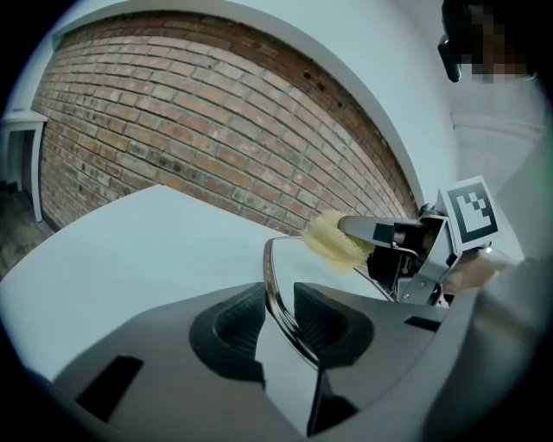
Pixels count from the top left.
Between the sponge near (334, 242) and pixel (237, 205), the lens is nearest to the sponge near (334, 242).
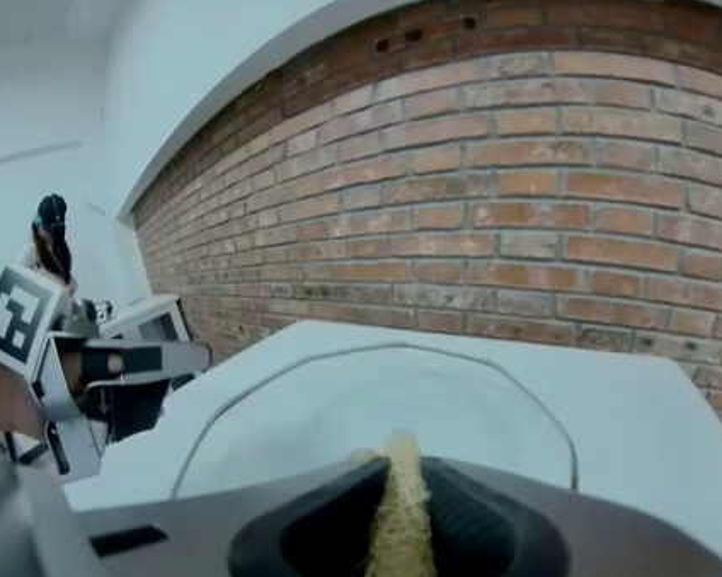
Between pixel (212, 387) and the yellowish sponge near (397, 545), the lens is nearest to the yellowish sponge near (397, 545).
